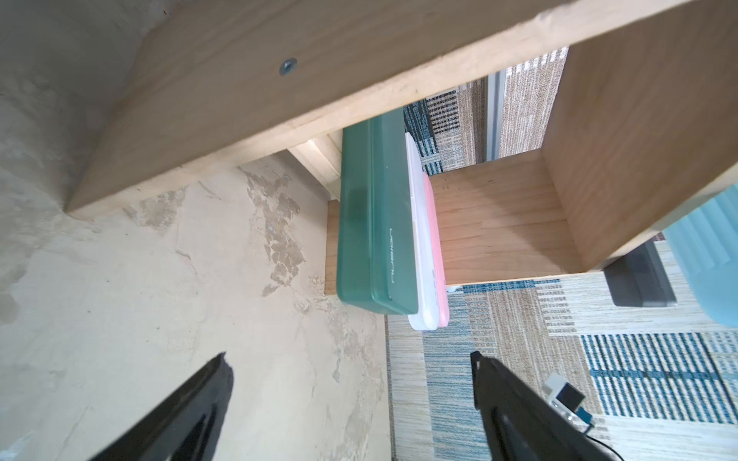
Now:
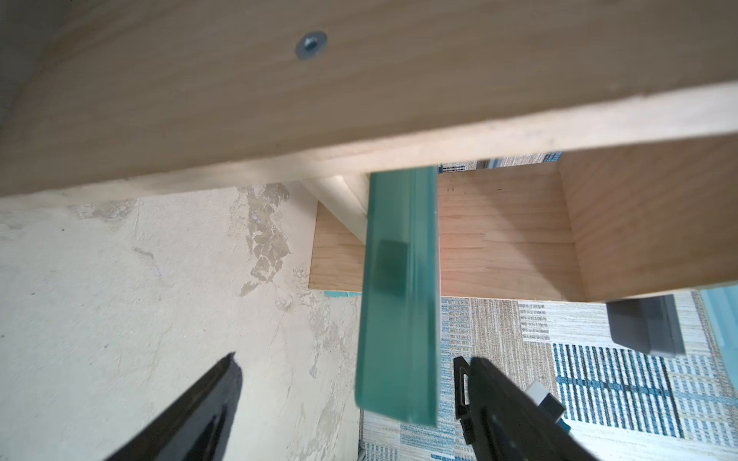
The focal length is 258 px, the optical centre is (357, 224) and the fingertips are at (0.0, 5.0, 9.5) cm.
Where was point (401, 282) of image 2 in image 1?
[363, 213]
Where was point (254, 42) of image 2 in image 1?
[255, 71]
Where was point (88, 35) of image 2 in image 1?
[146, 90]
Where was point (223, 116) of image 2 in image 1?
[238, 115]
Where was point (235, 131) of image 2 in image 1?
[246, 121]
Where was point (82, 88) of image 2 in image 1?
[145, 122]
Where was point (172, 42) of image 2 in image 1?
[203, 82]
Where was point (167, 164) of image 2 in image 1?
[205, 150]
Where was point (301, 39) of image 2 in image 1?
[282, 64]
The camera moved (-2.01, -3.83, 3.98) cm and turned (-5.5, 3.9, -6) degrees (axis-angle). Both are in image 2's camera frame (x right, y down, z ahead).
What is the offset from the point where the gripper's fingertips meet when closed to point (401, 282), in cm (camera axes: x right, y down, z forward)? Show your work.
In image 1: (363, 213)
Lens distortion: small
Without the rotation = (363, 213) rotated by (5.5, -3.9, 6) degrees = (348, 188)
Shift in y = 188 - 282 = -94 px
Pixels from centre = 188 - 224 = -36 px
Depth = (focal length * move down - pixels from centre * move ahead) / shift = (258 * (-3.83) - (-36) * 3.98) / (-94) = (-988.14 - (-143.28)) / (-94) = -844.86 / (-94) = 9.0 cm
Right of the camera = (x - centre x) * depth / focal length = (401 - 357) * 9.0 / 258 = 1.5 cm
Down from the camera = (y - centre y) * depth / focal length = (282 - 224) * 9.0 / 258 = 2.0 cm
Offset = (right, down, depth) - fingertips = (1.5, 2.0, 9.0) - (0.0, 5.0, 9.5) = (1.5, -3.0, -0.5) cm
Would closing now pinch that exact spot? no
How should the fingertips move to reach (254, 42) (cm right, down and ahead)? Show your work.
In image 1: (255, 71)
Lens distortion: small, but non-square pixels can throw off triangulation
Estimated depth ≈ 8.7 cm
Right of the camera ≈ -3.4 cm
Down from the camera ≈ -5.7 cm
Offset = (right, down, depth) - fingertips = (-3.4, -5.7, 8.7) - (0.0, 5.0, 9.5) = (-3.4, -10.7, -0.8) cm
Would closing now pinch that exact spot? no
